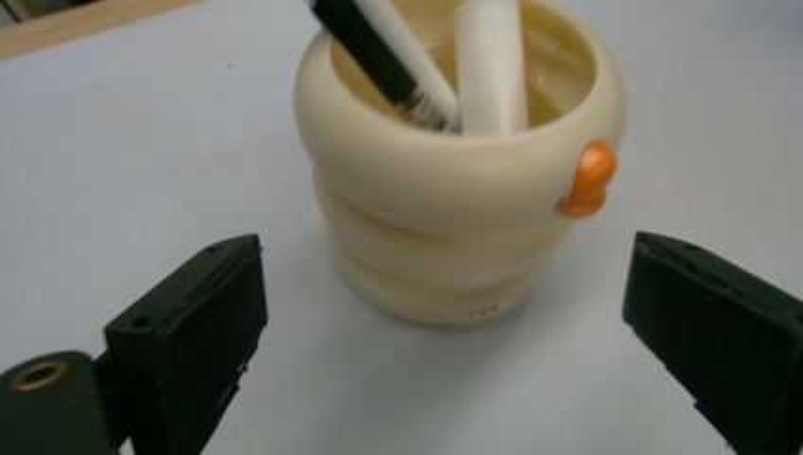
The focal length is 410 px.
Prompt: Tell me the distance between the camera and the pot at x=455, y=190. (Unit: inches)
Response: 4.0 inches

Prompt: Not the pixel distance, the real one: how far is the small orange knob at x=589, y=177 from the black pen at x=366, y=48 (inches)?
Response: 2.9 inches

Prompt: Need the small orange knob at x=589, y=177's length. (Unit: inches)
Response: 0.8 inches

